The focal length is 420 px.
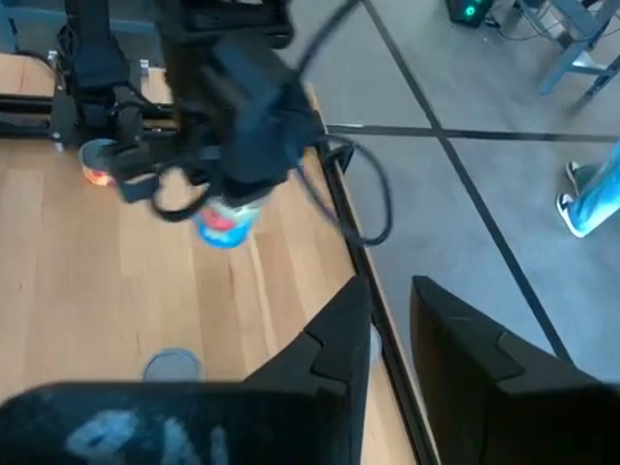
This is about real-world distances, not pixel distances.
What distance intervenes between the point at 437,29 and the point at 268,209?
10.014 ft

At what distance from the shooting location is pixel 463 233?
197.9 cm

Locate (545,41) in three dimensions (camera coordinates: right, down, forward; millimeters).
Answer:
(2086, -1687, 3517)

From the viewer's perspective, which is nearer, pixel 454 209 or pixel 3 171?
pixel 3 171

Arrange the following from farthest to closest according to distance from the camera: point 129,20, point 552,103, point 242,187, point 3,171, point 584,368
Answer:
point 552,103, point 129,20, point 584,368, point 3,171, point 242,187

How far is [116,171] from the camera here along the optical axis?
0.346 meters

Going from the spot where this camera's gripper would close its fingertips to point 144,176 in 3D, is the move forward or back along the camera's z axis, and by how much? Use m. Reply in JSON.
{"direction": "forward", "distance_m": 0.243}

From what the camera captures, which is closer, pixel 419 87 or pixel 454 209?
pixel 454 209

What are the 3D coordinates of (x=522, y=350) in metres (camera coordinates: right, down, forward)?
(0.035, 0.019, 0.066)

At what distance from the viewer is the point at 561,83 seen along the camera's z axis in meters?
3.180

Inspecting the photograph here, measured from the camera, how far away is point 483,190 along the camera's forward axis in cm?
220.4

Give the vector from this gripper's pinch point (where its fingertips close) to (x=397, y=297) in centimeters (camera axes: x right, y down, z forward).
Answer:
(33.5, 24.6, 157.0)

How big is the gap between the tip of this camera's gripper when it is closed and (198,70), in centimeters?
22.3

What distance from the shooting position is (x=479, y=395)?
0.063 m

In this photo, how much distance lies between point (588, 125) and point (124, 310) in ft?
11.230

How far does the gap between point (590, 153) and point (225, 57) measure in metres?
3.199

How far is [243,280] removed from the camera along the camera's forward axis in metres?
0.616

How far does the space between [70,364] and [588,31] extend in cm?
333.7

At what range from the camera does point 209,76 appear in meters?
0.264

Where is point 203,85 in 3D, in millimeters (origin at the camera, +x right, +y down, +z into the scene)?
(-66, -92, 268)

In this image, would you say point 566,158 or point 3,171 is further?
point 566,158

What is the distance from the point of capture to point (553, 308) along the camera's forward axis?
1866mm

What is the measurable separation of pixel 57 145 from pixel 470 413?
2.415ft

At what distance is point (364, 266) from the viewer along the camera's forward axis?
0.668m

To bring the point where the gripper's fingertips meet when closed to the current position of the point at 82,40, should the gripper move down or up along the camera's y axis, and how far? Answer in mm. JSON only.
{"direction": "up", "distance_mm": 258}

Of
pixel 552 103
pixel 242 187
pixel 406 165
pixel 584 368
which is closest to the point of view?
pixel 242 187

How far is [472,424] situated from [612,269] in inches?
103.03
